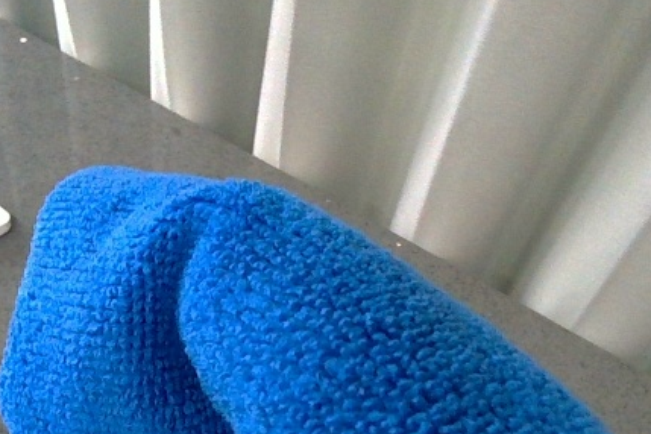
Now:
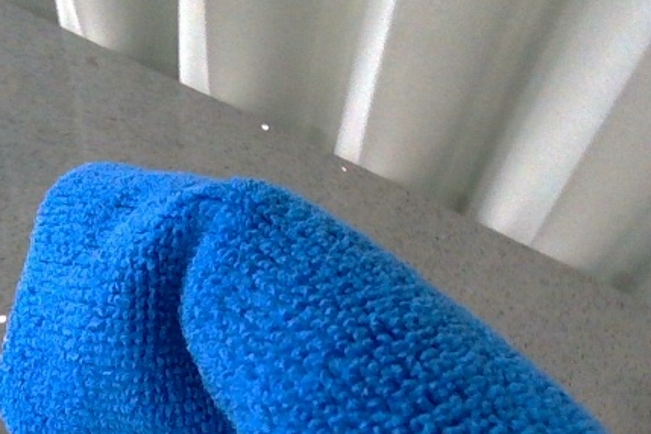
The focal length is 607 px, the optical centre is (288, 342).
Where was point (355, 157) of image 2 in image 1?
[410, 234]
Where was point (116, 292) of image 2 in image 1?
moved
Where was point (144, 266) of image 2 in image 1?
moved
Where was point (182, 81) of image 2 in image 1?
[256, 152]
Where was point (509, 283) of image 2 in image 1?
[550, 362]
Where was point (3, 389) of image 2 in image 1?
on the gripper
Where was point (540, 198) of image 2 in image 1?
[586, 284]
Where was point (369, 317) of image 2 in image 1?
moved
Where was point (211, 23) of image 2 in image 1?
[290, 104]
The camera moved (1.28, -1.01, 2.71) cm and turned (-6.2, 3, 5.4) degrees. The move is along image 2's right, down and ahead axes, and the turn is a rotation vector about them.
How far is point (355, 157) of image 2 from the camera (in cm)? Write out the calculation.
Same point in image 1: (410, 234)
Lens distortion: small
Without the rotation = (410, 234) rotated by (6.2, -3, -5.4) degrees = (366, 156)
Parallax in x = 366 − 355 = 11 px
Pixels from centre = 366 − 288 = 78 px
Depth = (focal length × move right − pixels from centre × move ahead) ÷ parallax = (607 × 1.28 − 78 × 2.71) ÷ 11 = (776.96 − 211.38) ÷ 11 = 565.58 ÷ 11 = 51.4 cm
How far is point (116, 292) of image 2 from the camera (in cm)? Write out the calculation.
Same point in image 1: it moved, so can't triangulate
Depth by eye ≈ 8.1 cm
